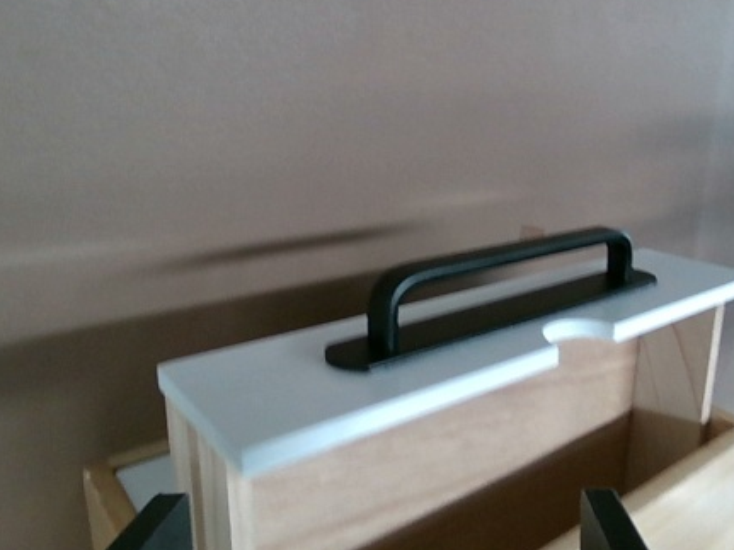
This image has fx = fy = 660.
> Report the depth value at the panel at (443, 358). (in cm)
Around 27.1 cm.
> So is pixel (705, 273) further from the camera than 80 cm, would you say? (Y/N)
N
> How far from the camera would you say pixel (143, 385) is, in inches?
15.3 in or so.
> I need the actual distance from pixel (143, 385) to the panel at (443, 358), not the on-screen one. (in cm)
Around 19.8 cm, point to point.
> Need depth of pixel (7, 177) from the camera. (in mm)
323 mm.
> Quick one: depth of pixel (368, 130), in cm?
Approximately 42.9 cm.
